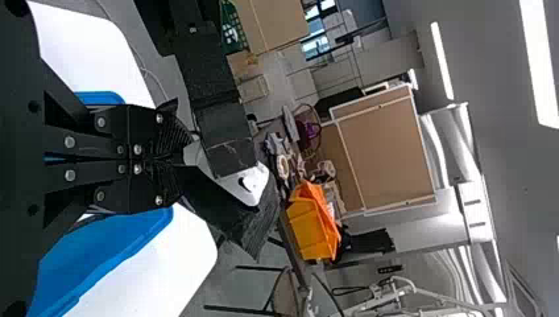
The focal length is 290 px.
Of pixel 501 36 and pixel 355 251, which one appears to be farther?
pixel 355 251

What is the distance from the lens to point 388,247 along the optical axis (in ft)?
16.039

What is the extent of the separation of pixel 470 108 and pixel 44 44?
4.865 metres

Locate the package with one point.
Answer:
(249, 182)

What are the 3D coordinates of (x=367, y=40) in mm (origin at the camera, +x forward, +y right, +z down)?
(6508, 1910, -2671)

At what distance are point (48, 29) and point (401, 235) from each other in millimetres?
5428

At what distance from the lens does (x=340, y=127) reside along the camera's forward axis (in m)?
3.512

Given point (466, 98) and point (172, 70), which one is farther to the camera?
point (466, 98)

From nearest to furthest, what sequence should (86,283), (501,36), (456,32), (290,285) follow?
(86,283) → (290,285) → (501,36) → (456,32)

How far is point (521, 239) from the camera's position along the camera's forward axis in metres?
3.711

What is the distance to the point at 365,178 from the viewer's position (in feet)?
11.824

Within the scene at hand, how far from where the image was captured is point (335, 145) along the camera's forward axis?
3.562 m

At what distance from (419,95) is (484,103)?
2240 mm

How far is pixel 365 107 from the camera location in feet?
11.236

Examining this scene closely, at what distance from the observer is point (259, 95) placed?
11.511 feet

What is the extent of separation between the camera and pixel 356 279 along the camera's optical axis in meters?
4.848

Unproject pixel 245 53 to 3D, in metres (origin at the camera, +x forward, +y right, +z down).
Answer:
(3.047, -0.401, -1.107)

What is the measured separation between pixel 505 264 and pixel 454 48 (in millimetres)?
3362
